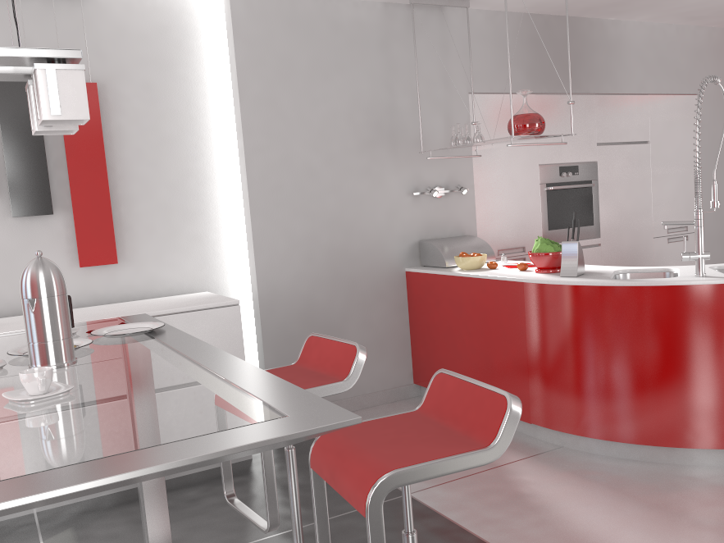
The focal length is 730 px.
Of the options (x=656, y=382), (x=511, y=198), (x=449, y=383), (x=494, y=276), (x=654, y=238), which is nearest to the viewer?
(x=449, y=383)

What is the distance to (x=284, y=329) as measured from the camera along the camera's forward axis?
14.7 feet

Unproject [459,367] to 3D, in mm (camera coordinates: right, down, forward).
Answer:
(597, 584, 4418)

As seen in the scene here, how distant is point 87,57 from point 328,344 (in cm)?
240

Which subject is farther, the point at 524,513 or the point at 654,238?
the point at 654,238

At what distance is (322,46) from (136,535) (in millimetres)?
2955

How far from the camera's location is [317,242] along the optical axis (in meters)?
4.55

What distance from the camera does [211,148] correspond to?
14.5ft

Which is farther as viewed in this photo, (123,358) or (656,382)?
(656,382)

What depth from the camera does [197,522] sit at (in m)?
3.21

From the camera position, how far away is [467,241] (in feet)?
15.9

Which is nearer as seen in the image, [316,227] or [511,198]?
[316,227]

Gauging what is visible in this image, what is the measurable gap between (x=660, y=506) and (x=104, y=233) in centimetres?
314

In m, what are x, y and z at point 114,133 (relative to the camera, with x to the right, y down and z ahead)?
(-1.40, -0.78, 4.17)

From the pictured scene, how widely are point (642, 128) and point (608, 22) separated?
0.88 m

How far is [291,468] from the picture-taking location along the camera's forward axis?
2.60m

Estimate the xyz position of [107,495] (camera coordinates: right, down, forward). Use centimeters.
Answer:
(-126, 111, 361)

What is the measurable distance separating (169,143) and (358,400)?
1982 millimetres

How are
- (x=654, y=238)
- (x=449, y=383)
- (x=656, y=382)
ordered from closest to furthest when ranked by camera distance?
(x=449, y=383), (x=656, y=382), (x=654, y=238)

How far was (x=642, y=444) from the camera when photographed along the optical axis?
341 centimetres

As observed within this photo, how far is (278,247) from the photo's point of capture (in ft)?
14.5

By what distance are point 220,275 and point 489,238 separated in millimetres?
1929

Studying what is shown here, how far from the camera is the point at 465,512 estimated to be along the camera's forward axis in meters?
3.07
